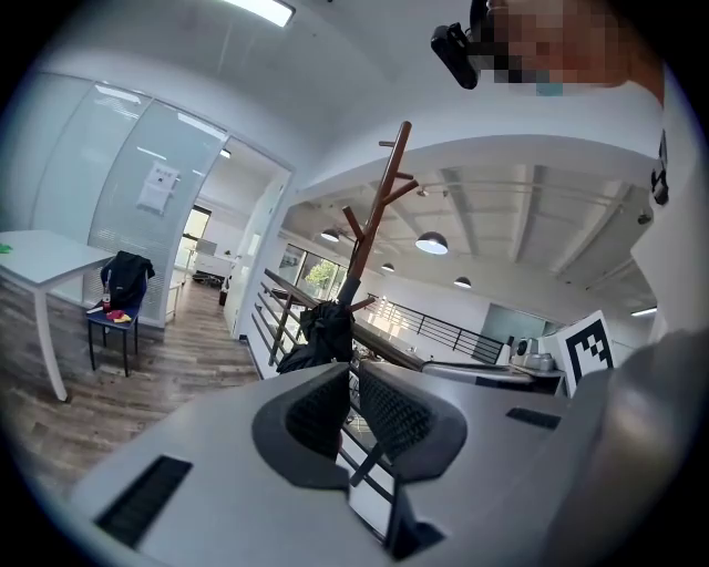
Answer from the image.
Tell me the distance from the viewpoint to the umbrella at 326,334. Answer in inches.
11.9 inches
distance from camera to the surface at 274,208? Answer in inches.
75.7 inches
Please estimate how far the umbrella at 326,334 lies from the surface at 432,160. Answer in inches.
48.3 inches
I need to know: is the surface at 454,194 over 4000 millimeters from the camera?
No
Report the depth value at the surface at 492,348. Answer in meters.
4.211 meters
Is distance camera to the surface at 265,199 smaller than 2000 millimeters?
No
